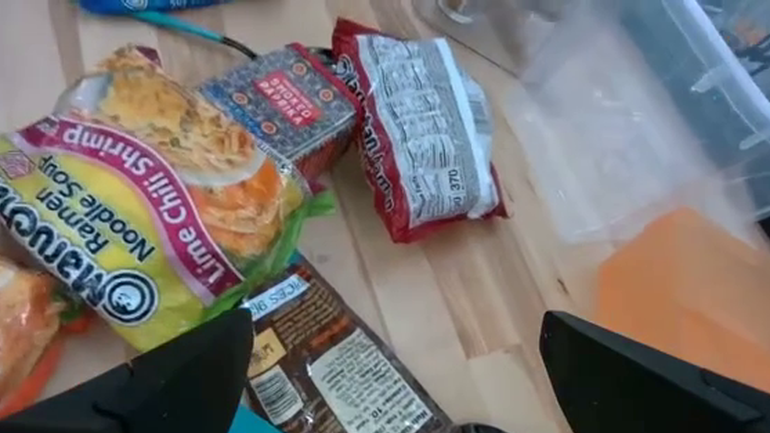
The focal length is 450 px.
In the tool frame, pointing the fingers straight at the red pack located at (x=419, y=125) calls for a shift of 2.6 centimeters right and 3.2 centimeters up.
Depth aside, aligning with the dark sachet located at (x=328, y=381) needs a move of 2.4 centimeters left and 8.2 centimeters down.
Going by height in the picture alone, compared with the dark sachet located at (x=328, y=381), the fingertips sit higher.
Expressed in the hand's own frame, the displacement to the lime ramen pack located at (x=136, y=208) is 10.3 centimeters left, 0.6 centimeters up and 8.7 centimeters forward.
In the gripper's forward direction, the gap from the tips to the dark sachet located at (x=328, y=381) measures 8.9 centimeters.
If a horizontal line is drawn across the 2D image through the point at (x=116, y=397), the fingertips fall above it.
